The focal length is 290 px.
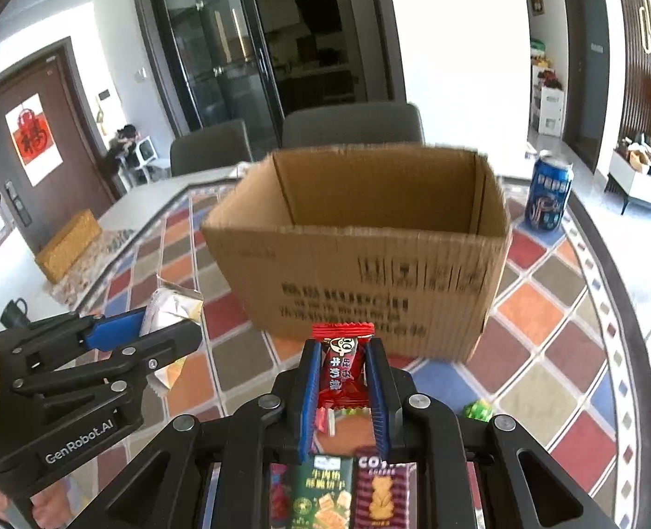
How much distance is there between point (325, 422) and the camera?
216mm

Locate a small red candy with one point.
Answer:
(341, 364)

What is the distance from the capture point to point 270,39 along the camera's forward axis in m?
2.710

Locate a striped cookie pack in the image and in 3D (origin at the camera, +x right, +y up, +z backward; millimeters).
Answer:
[381,503], at (38, -178, -156)

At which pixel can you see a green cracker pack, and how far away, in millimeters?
(323, 503), 156 millimeters

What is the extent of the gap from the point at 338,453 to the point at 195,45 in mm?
2045

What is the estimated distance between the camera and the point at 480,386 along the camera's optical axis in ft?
0.697

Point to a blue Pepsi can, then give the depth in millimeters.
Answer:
(550, 194), 283 millimeters

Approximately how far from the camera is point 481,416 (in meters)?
0.176

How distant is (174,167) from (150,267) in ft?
2.068

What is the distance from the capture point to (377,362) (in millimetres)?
95

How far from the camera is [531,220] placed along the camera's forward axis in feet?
1.092

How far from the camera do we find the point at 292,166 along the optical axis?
31.0 cm

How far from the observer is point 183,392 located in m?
0.272

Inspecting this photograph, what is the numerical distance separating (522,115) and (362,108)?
0.917 meters

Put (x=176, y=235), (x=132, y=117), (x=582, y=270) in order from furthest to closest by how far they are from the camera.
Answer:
1. (x=132, y=117)
2. (x=176, y=235)
3. (x=582, y=270)

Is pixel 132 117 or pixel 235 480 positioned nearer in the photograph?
pixel 235 480

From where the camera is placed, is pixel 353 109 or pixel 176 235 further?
pixel 353 109

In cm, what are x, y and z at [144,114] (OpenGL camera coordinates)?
(-133.2, 108.8, -156.3)

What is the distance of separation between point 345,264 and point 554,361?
231 millimetres

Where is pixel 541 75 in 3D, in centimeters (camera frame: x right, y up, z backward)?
(241.1, 219.8, -201.6)
